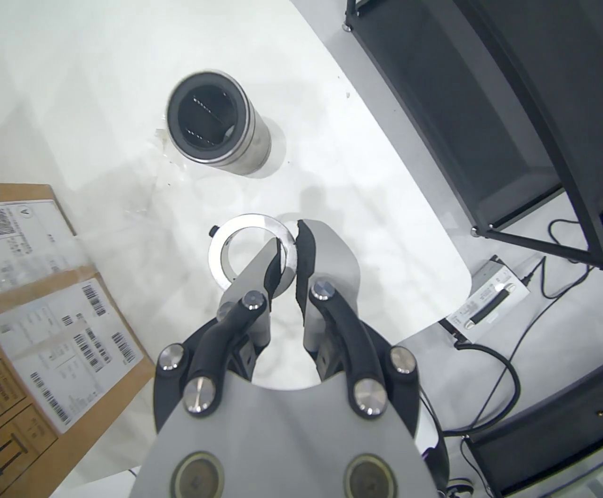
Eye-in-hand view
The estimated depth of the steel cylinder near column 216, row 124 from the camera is 0.164 meters.
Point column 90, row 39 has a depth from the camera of 0.190 meters.
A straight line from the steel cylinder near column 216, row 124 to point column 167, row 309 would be 0.186 meters long.
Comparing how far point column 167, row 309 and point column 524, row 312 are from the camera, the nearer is point column 167, row 309.
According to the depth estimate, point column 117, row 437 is 0.278 meters from the camera.
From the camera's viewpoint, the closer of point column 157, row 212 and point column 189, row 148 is point column 189, row 148.
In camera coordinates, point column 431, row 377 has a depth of 0.773 meters.
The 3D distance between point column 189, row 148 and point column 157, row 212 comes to 0.110 meters.
